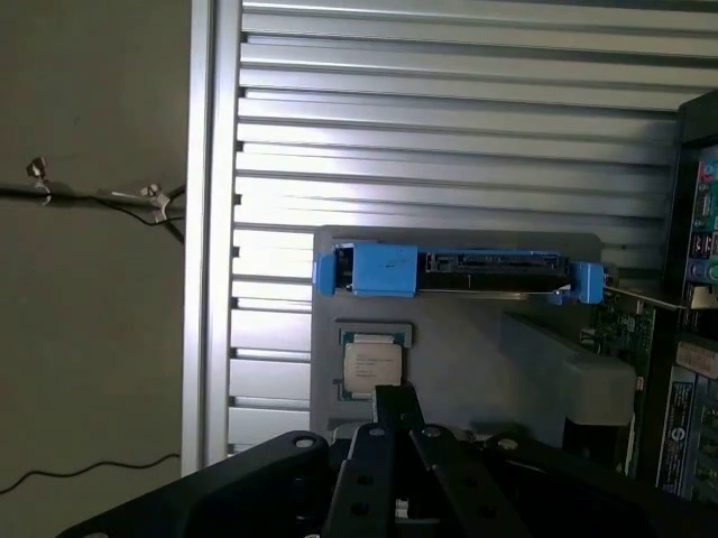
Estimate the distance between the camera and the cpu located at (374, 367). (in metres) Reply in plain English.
The camera's distance to the cpu located at (374, 367) comes out to 0.318 metres.
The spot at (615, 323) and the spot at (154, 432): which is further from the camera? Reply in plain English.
In terms of distance to the camera, between the spot at (615, 323) and the spot at (154, 432) the larger belongs to the spot at (154, 432).
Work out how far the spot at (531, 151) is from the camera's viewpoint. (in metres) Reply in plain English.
The spot at (531, 151) appears at a camera distance of 0.325 metres.
